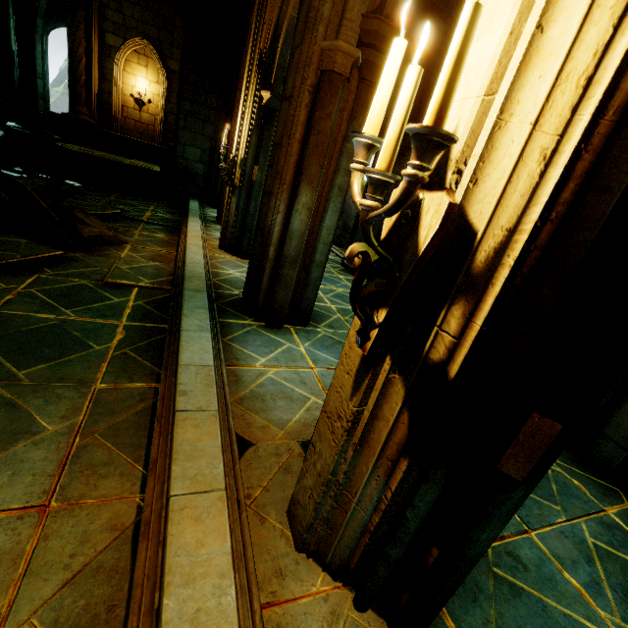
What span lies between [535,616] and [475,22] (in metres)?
2.65

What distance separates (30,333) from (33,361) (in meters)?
0.50

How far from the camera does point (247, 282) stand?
4.27 metres

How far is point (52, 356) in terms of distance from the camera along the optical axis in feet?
9.42

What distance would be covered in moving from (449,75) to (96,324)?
397 cm

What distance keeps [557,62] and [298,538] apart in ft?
7.08

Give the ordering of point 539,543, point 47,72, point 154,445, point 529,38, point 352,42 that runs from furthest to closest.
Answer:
point 47,72
point 352,42
point 539,543
point 154,445
point 529,38

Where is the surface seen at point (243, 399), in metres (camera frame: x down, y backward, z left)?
(0.73, -2.66, 0.60)

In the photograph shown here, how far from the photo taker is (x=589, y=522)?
2449 millimetres

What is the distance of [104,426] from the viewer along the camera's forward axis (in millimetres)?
2359

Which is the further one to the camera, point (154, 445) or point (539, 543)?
point (539, 543)

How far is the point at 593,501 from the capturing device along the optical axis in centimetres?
267

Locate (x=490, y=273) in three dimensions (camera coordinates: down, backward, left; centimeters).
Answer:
(-13, -98, -55)

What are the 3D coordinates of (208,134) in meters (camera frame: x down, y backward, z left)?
(-6.22, -10.91, 3.67)

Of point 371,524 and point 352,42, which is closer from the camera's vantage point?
point 371,524

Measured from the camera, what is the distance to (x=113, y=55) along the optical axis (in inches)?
533

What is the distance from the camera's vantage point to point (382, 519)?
4.62 ft

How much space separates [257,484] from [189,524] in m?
0.52

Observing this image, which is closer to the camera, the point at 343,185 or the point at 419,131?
the point at 419,131

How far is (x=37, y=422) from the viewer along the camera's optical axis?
2209 mm

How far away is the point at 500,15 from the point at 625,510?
3772 millimetres

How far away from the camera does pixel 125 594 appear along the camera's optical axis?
1.51 metres

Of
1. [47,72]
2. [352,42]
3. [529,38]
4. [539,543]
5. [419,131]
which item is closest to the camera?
[419,131]
